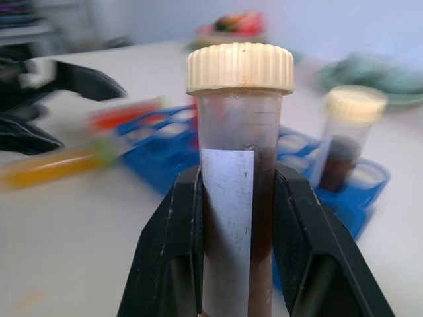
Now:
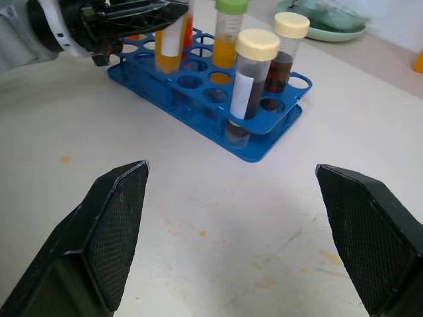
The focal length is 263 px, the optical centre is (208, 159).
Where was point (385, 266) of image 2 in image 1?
on the gripper
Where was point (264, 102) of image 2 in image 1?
hidden
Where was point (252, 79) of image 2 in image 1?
hidden
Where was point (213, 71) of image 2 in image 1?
hidden
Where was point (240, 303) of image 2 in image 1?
out of view
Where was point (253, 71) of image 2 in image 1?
hidden
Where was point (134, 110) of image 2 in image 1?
[145, 207]
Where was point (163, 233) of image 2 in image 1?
out of view
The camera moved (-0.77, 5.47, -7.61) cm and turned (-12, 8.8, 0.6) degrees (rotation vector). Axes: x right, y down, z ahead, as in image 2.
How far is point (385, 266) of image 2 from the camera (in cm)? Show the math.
In image 1: it moves with the camera, so can't triangulate
Estimated depth ≈ 6.4 cm
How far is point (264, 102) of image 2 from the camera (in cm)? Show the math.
In image 1: hidden, so can't triangulate
Estimated depth ≈ 28.5 cm
